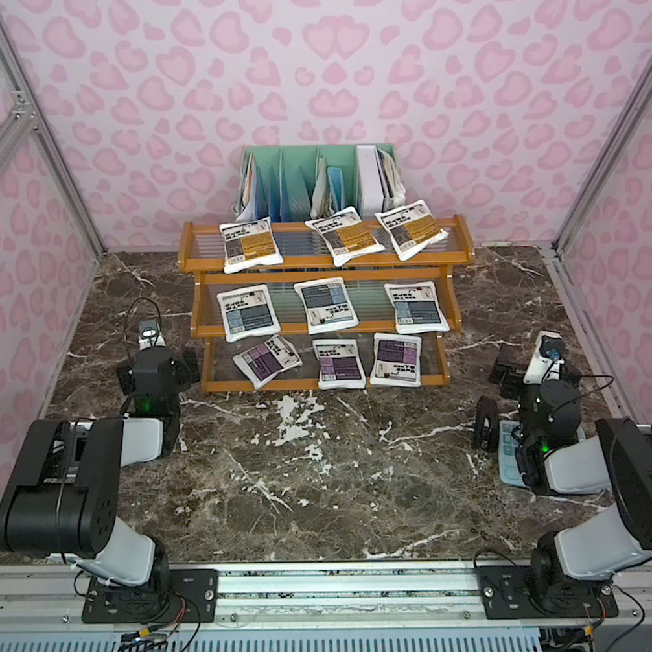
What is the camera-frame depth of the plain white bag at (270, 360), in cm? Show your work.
Opposite edges: (245, 374), (294, 346)
Actual span ≈ 11.4 cm
Span in the image = sqrt((294 - 245)^2 + (374 - 346)^2) = 56 px
Focal length ≈ 490 px
Depth = focal length * actual span / span in the image = 490 * 11.4 / 56 = 99.8 cm
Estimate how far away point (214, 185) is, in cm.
114.0
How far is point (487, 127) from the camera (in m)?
1.032
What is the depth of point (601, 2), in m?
0.843
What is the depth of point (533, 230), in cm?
124.8
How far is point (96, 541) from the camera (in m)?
0.453
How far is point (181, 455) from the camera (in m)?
0.904
